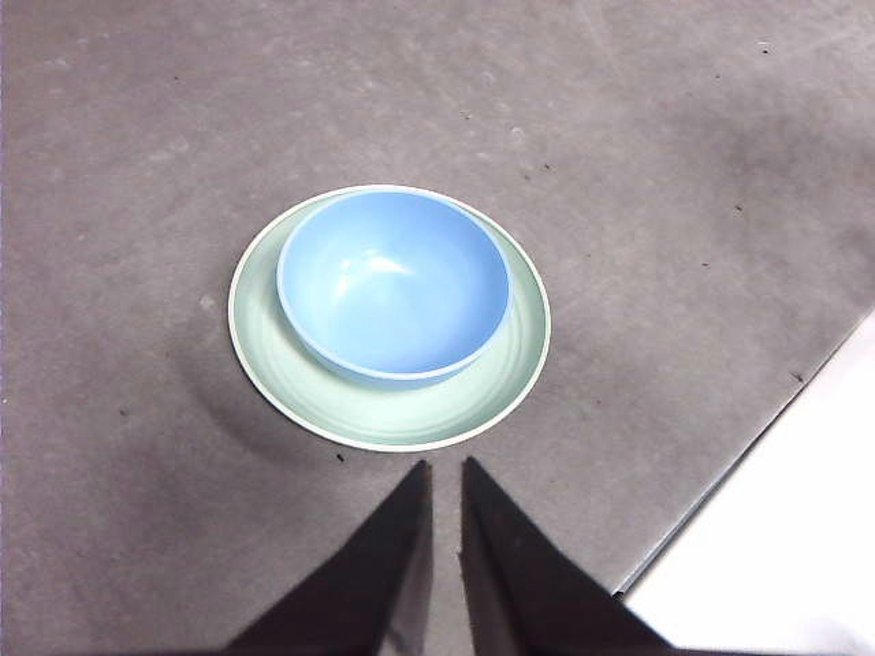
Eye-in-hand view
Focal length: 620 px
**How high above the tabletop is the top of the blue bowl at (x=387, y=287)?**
about 53 mm

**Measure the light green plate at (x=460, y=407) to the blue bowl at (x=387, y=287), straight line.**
about 97 mm

